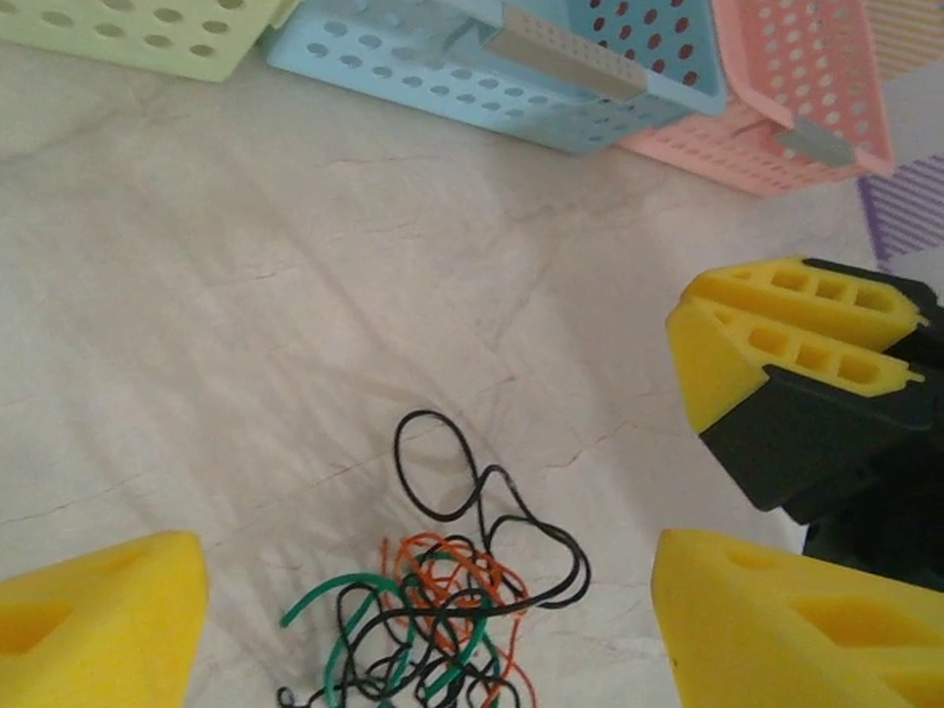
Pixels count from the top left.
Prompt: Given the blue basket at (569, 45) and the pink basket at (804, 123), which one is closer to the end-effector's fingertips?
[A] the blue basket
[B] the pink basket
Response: [A] the blue basket

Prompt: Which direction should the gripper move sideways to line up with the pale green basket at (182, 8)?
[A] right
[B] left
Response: [B] left

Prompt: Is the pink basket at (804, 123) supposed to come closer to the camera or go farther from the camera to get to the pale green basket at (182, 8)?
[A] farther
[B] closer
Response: [B] closer

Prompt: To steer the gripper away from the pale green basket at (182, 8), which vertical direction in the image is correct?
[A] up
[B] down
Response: [B] down

